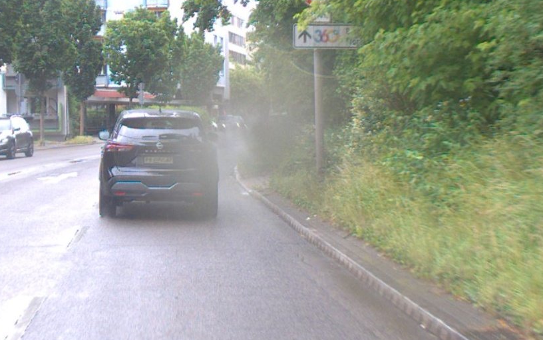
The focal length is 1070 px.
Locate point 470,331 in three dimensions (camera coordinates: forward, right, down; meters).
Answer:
(7.56, 1.36, 1.05)

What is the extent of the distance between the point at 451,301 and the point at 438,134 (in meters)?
5.07

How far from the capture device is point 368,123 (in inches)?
804

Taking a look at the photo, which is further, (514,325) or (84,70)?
(84,70)

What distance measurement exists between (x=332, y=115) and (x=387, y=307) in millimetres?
19424

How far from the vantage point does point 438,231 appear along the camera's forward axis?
429 inches

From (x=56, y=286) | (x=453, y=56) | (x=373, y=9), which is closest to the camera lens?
(x=56, y=286)

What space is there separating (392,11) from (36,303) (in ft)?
23.5

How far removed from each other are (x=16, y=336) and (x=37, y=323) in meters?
0.42

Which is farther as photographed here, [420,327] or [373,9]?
[373,9]

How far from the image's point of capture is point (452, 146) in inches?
522

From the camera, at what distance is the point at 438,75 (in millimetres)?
13651

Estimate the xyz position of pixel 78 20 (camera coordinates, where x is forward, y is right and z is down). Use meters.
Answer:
(62.08, -11.27, -8.34)

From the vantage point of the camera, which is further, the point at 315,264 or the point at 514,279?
the point at 315,264

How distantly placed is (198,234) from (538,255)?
7211 millimetres

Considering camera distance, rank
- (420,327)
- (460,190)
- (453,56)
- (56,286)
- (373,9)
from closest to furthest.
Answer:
(420,327)
(56,286)
(460,190)
(453,56)
(373,9)

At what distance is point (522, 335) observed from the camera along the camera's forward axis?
24.0ft

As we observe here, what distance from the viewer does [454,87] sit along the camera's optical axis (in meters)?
13.4

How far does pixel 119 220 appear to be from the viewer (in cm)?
1541

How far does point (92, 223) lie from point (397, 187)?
5187 mm

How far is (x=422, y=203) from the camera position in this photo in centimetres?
1207

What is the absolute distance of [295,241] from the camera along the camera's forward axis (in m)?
14.2

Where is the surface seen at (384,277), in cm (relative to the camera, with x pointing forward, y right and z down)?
(1028, 106, 96)
